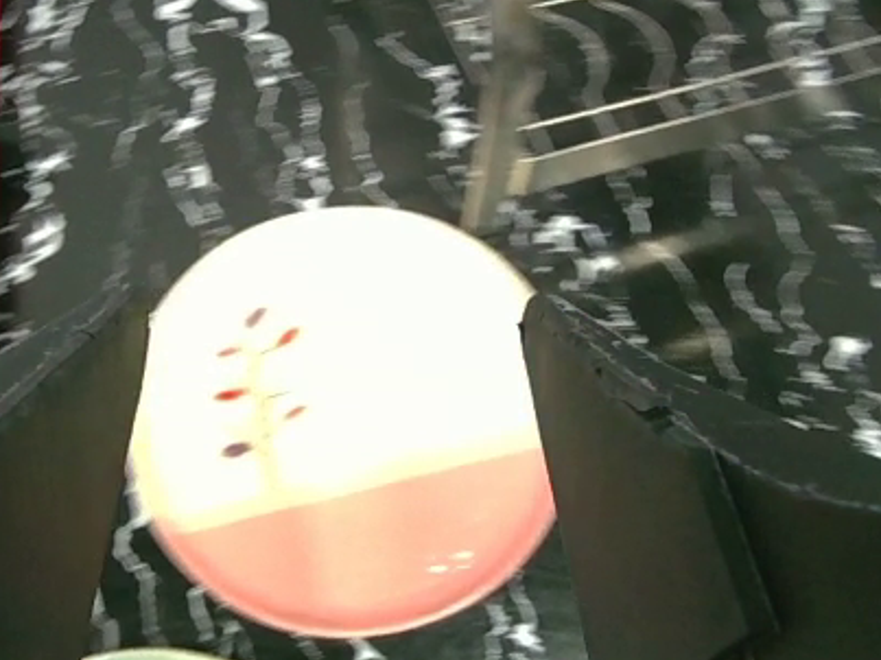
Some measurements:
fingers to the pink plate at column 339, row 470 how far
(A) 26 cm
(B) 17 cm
A
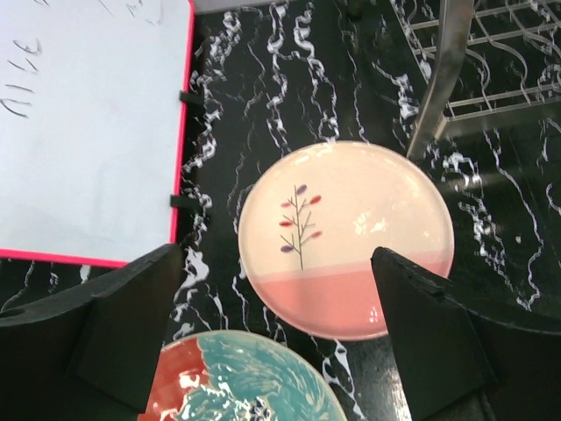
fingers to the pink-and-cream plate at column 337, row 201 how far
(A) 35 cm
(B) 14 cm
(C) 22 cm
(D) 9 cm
C
